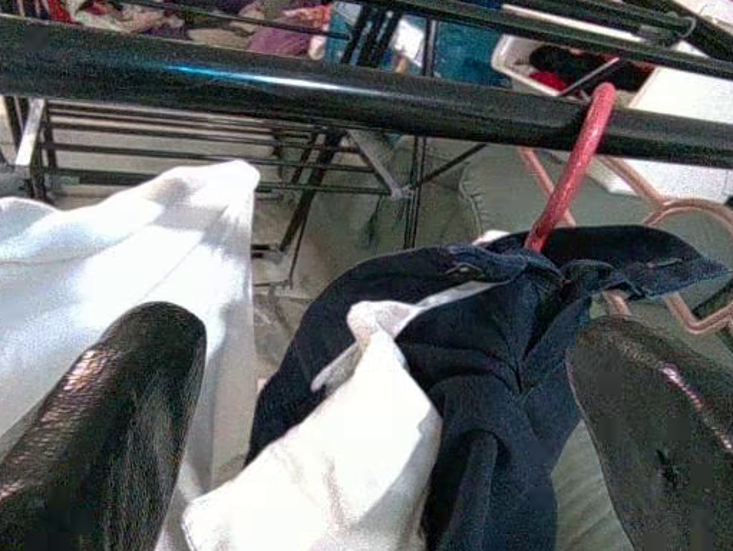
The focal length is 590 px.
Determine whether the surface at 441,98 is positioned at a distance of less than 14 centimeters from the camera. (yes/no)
no
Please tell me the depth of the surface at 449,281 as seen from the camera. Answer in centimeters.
I'd estimate 26.1 centimeters.
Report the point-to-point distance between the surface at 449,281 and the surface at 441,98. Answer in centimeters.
Looks like 9.2 centimeters.
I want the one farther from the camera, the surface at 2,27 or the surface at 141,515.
Probably the surface at 2,27.
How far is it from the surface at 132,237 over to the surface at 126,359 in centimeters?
roughly 17.8 centimeters
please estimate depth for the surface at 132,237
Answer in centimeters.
23.7 centimeters, roughly.
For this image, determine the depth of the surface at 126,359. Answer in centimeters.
7.4 centimeters or so.
